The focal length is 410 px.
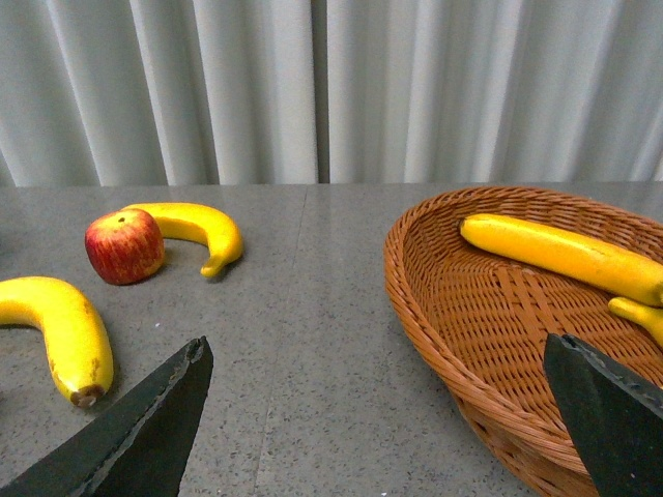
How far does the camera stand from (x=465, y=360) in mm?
291

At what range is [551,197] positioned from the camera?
410 mm

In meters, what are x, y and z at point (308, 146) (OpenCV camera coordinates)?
(-0.036, -0.162, 0.622)

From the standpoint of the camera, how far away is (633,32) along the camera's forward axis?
558mm

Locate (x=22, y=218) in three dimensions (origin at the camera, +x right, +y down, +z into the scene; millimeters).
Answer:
(-408, -46, 538)

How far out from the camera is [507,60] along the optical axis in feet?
1.847

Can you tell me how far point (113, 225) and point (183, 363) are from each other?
0.343 metres

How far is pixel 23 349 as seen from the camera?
32.3cm

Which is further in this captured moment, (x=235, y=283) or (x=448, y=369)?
(x=235, y=283)

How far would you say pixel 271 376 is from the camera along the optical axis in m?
0.297

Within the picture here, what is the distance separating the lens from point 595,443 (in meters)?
0.084

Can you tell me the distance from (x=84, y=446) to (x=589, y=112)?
71.9 centimetres

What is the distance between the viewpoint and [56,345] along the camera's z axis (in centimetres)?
27.4

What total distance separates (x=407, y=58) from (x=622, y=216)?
350 mm

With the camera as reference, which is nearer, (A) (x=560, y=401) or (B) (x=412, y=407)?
(A) (x=560, y=401)

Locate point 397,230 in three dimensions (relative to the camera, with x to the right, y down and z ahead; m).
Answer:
(0.055, -0.020, 0.349)

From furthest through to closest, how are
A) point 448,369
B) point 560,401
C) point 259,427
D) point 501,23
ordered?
point 501,23, point 259,427, point 448,369, point 560,401

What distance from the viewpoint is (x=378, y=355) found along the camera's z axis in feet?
1.023

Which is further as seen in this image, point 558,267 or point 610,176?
point 610,176

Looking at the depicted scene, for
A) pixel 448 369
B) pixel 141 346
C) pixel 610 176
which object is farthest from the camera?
pixel 610 176

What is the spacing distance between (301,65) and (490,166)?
12.70 inches

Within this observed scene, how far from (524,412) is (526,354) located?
0.119 meters

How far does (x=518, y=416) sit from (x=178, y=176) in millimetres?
589
